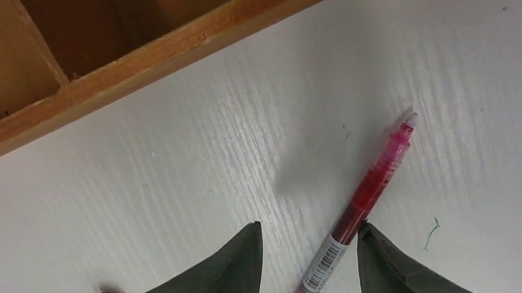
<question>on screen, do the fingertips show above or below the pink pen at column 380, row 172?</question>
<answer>Below.</answer>
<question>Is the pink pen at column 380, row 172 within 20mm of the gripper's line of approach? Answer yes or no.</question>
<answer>No.</answer>
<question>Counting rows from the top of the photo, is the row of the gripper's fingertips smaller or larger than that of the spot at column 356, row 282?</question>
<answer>Smaller.</answer>
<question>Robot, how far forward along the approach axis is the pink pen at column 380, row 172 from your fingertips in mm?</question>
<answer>22mm.</answer>
